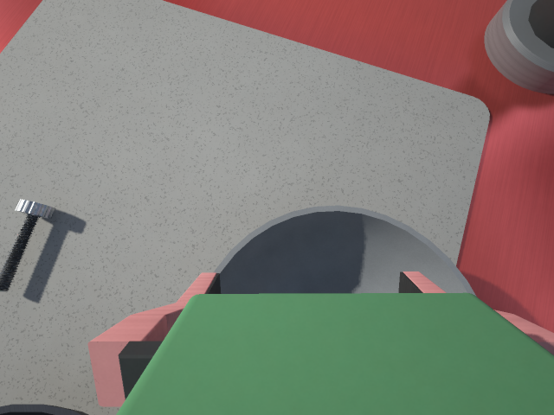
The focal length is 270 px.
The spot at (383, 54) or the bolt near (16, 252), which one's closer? The bolt near (16, 252).
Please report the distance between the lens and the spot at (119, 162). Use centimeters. 20 cm.
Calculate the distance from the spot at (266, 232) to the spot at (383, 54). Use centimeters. 19 cm.
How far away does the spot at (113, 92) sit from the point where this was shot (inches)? 9 in.
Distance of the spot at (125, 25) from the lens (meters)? 0.24 m.
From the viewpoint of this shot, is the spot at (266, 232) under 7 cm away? No.
